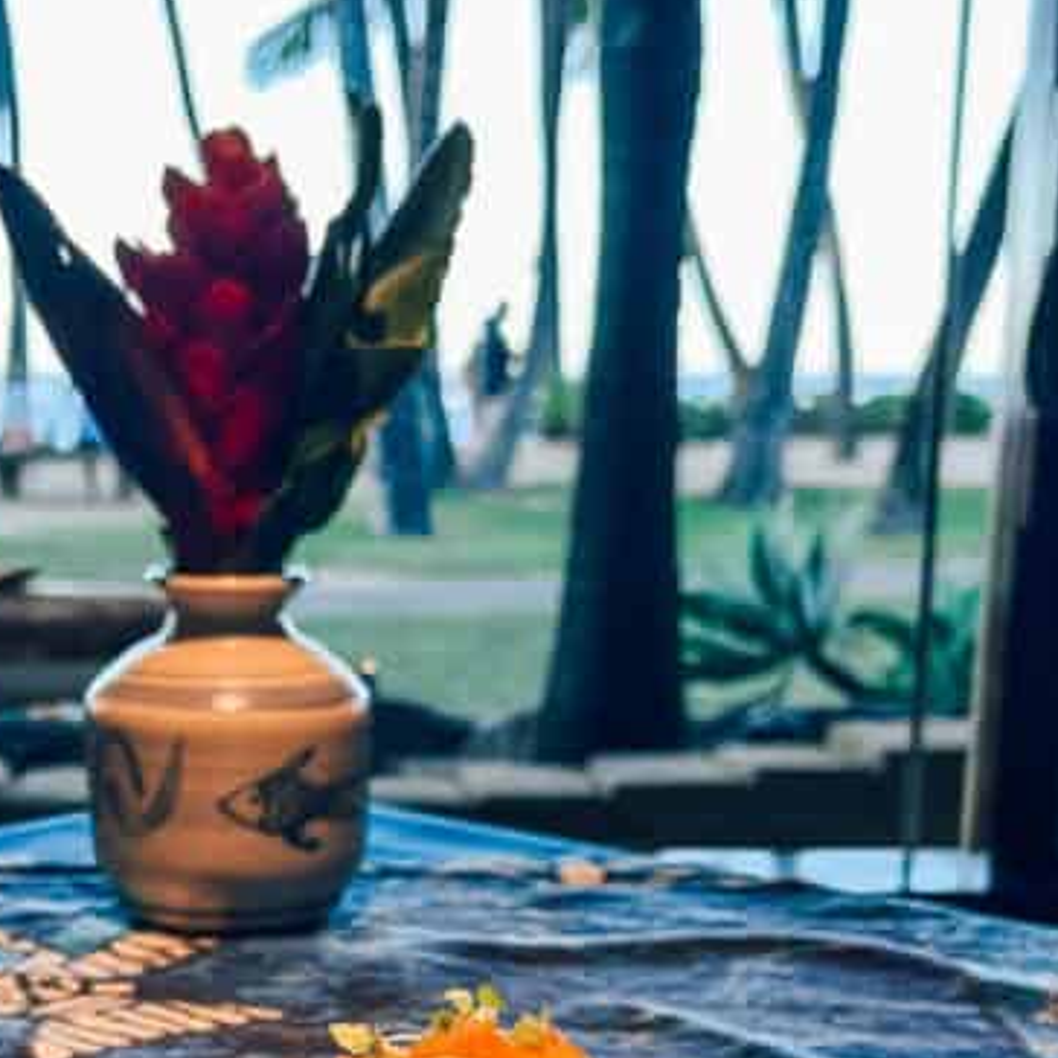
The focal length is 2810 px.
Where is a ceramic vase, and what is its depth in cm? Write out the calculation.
Pixel: (231, 762)
Edges: (225, 576), (233, 928)
Size in the image = √((233 − 225)² + (928 − 576)²) = 352 px
Actual size ≈ 10.0 cm
Distance = focal length × actual size / size in the image = 2810 × 10.0 / 352 = 79.8 cm
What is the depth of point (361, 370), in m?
0.788
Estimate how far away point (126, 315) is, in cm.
79.3
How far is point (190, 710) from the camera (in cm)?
79.4
